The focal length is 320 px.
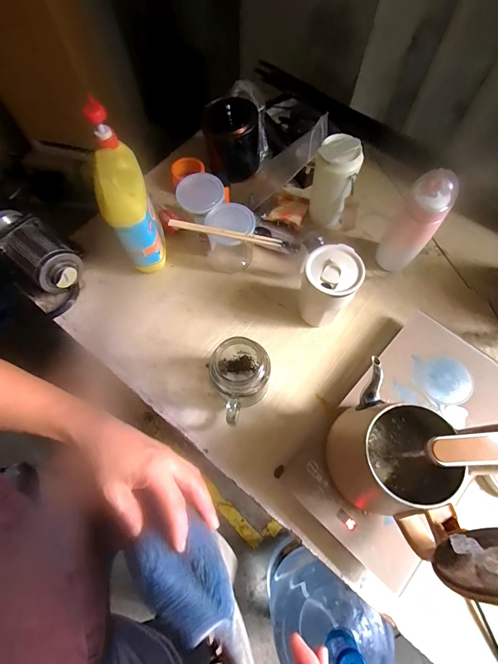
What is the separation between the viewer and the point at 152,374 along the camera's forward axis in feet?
1.86

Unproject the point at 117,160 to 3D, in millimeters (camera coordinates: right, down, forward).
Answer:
(-198, -259, 487)

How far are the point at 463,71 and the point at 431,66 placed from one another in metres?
0.08

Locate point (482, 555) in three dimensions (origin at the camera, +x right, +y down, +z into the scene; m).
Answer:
(0.180, 0.173, 0.249)

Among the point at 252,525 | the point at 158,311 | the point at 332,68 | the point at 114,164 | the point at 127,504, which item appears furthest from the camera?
the point at 252,525

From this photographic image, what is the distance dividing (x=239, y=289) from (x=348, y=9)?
1.962 ft

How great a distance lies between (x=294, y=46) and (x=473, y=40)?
16.31 inches

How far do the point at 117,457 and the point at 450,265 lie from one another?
652 mm

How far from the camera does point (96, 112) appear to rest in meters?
0.46

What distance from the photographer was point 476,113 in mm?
819

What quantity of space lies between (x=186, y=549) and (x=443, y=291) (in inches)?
23.16

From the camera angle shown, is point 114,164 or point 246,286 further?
point 246,286

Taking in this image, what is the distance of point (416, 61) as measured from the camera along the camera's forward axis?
0.83 meters

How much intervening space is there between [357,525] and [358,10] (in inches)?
36.44

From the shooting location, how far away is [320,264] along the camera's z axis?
1.581 ft

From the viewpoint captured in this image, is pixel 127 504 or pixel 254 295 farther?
pixel 254 295

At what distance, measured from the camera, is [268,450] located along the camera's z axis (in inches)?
20.33

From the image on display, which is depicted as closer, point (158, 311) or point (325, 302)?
point (325, 302)

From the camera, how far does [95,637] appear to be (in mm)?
315

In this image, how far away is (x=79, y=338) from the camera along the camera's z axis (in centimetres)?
59.3

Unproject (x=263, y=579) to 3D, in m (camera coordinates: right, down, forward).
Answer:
(0.046, 0.780, 1.016)

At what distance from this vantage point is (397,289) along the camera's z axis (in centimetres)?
61.0

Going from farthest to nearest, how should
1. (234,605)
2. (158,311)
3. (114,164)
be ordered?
(158,311) → (114,164) → (234,605)
